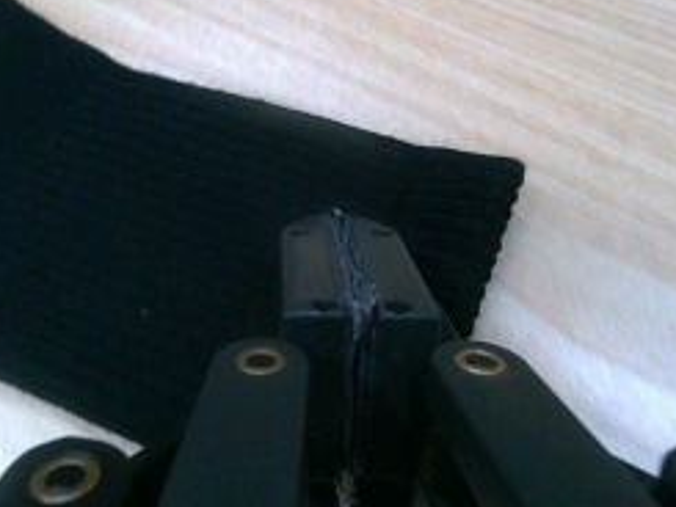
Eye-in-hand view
Question: In this image, which is closer: point (x=440, y=354) or point (x=542, y=128)?
Answer: Point (x=440, y=354).

Question: Tell me: point (x=20, y=111) or point (x=638, y=45), which is nearer the camera?
Answer: Point (x=20, y=111).

Question: Estimate the true distance between point (x=542, y=128) and point (x=120, y=133). Answer in mm.
Answer: 89 millimetres.

Question: Depth to point (x=525, y=53), please. Answer in mm.
Answer: 142 millimetres.

